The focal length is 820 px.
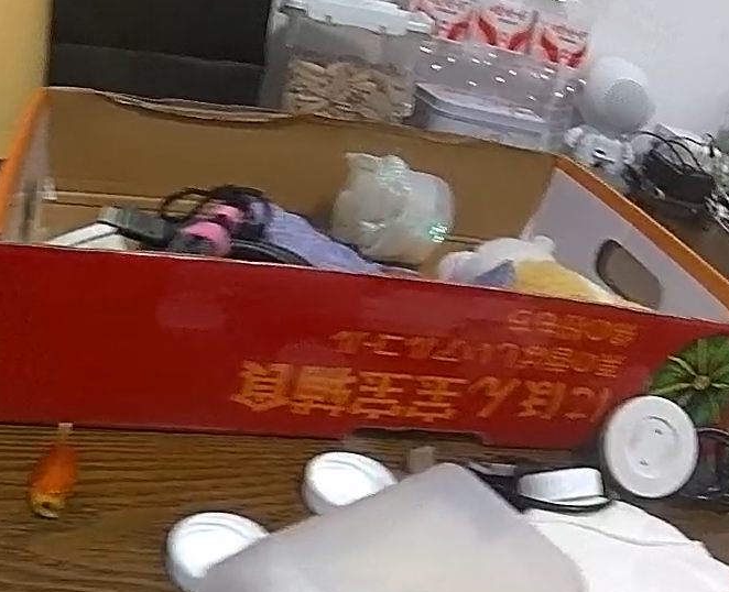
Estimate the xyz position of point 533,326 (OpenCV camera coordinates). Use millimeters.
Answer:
(61, 10, 294)

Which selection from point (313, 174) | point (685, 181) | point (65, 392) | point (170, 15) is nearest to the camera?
point (65, 392)

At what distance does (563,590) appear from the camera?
19.5 cm

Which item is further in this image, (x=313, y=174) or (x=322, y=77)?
(x=322, y=77)

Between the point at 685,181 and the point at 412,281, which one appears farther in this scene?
the point at 685,181

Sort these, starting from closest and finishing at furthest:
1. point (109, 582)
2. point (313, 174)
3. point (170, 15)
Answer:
point (109, 582) → point (313, 174) → point (170, 15)

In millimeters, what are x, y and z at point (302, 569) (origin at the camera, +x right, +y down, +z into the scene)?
(-13, 61, 178)

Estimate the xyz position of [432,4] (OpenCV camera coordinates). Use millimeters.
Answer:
(69, -263, 713)

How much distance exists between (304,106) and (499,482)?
431 mm

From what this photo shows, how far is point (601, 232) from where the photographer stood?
1.548 ft

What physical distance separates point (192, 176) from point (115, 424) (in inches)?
8.90

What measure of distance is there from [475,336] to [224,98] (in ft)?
1.361

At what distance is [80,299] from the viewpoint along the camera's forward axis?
0.801 ft

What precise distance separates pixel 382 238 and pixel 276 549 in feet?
0.910

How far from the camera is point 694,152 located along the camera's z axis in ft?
2.640

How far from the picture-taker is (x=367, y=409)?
11.65 inches

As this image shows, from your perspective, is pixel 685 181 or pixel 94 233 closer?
pixel 94 233

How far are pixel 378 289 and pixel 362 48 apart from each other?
411 millimetres

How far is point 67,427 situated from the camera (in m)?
0.264

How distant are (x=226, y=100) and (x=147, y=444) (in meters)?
0.423

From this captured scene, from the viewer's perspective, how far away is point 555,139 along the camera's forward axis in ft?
2.631

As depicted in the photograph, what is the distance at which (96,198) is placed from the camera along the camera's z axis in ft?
1.485

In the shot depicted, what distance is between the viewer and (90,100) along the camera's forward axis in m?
0.429
